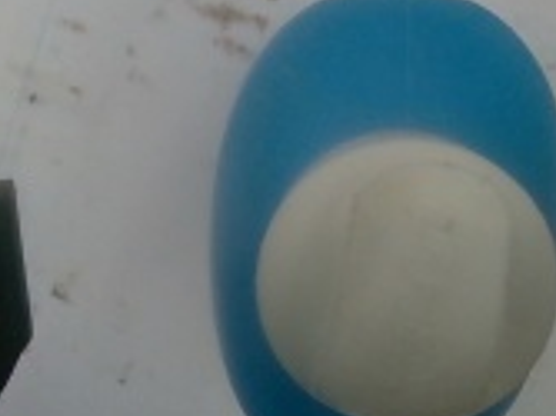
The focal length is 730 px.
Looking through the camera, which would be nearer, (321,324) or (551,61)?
(321,324)

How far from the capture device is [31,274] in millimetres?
275

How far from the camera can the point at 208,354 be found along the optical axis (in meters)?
0.278

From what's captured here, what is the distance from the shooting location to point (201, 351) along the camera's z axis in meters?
0.278

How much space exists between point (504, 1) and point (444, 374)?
0.199 meters

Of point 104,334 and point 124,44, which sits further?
point 104,334

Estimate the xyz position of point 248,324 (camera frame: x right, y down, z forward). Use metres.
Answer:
(-0.004, 0.014, 0.090)

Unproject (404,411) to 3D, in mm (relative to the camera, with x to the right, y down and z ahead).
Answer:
(14, 22, 80)

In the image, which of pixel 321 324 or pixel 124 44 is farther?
pixel 124 44

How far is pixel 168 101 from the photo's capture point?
0.847 feet

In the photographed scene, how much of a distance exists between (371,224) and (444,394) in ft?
0.070

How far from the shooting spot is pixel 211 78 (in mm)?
256

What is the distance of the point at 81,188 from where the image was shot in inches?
10.51

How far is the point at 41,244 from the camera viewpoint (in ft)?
0.895

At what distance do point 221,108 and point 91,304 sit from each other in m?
0.090

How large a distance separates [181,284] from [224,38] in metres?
0.092

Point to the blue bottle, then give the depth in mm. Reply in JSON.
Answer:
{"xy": [401, 251], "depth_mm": 70}

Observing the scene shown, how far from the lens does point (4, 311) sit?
0.307ft
